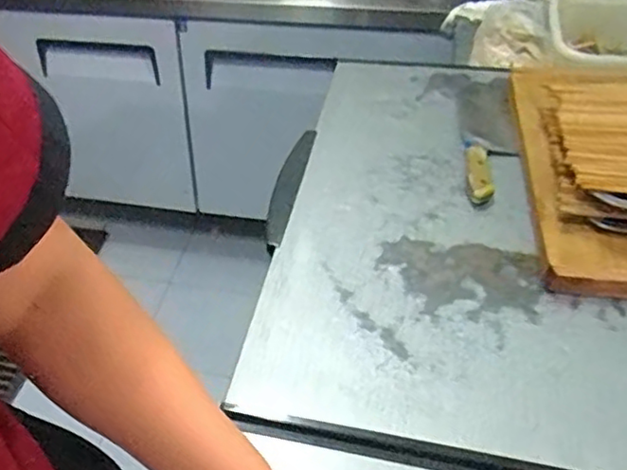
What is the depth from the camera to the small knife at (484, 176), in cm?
83.5
